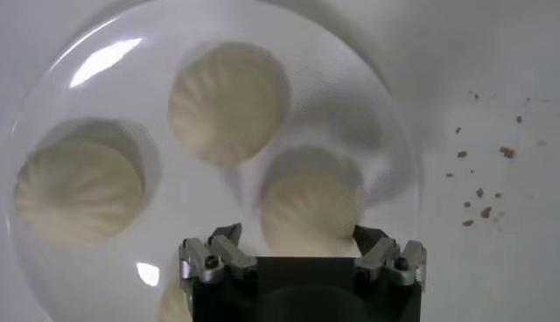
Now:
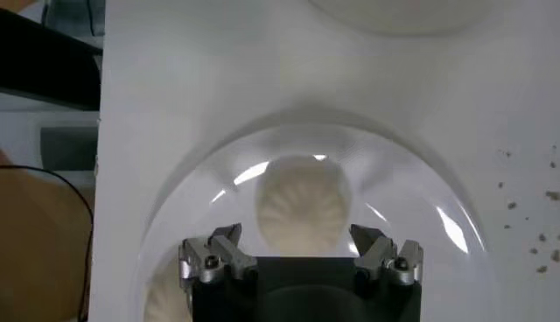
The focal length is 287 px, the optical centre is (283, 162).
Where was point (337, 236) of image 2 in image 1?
[266, 153]
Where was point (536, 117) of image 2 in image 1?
[521, 61]
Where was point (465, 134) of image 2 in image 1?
[438, 65]
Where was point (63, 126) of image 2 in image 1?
out of view
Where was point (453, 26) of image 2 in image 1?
out of view
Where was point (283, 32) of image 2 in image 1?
out of view
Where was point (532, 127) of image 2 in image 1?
[513, 72]
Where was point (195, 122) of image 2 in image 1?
out of view
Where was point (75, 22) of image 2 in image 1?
out of view
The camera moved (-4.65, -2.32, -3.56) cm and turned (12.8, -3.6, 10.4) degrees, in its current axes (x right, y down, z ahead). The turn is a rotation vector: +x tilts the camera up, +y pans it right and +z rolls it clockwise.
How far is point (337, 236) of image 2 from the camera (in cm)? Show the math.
Match in image 1: (266, 153)
Lens distortion: small
Without the rotation = (266, 153) rotated by (-12.8, 3.6, -10.4) degrees = (288, 219)
Disparity in x = 288 − 337 = -49 px
Pixels from centre = 288 − 283 = 5 px
Depth = (focal length × move right − pixels from centre × move ahead) ÷ disparity = (287 × (-4.65) − 5 × (-3.56)) ÷ (-49) = (-1334.55 − (-17.8)) ÷ (-49) = -1316.75 ÷ (-49) = 26.9 cm
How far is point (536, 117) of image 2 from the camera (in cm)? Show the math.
Match in image 1: (521, 61)
Lens distortion: small
Without the rotation = (521, 61) rotated by (-12.8, 3.6, -10.4) degrees = (519, 84)
Disparity in y = 84 − 117 = -33 px
Pixels from centre = 84 − 162 = -78 px
Depth = (focal length × move down − pixels from centre × move ahead) ÷ disparity = (287 × (-2.32) − (-78) × (-3.56)) ÷ (-33) = (-665.84 − 277.68) ÷ (-33) = -943.52 ÷ (-33) = 28.6 cm
